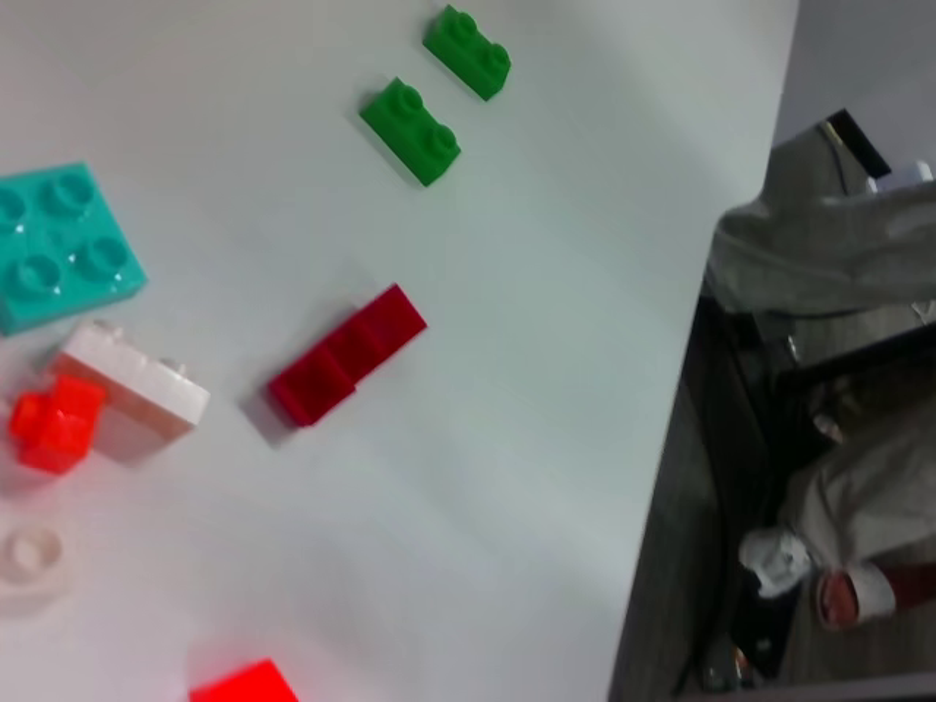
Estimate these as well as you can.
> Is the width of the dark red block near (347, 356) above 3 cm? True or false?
False
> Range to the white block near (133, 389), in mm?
190 mm
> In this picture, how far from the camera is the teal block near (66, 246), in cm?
19.7 cm
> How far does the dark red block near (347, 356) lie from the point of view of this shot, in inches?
9.2 in
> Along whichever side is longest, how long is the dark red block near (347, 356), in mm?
48 mm
